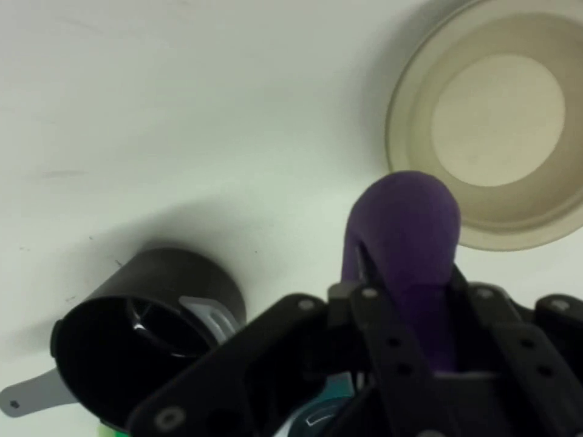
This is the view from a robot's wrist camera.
At what distance from the camera does the purple plush toy at pixel <400, 222> appear? Answer in centimeters. Format: JSON
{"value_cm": 15.1}
At what distance from the camera does the point at <325, 214> appear? Answer in centimeters. Format: JSON
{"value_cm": 33.5}
At what distance from the camera does the beige plate at pixel <497, 121> appear? Answer in centimeters. Format: JSON
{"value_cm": 29.4}
At what distance from the camera does the point at <187, 218> appear? Answer in centimeters. Format: JSON
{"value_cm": 34.6}
At what distance from the camera does the point at <287, 192> appear? Answer in centimeters. Format: JSON
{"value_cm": 33.1}
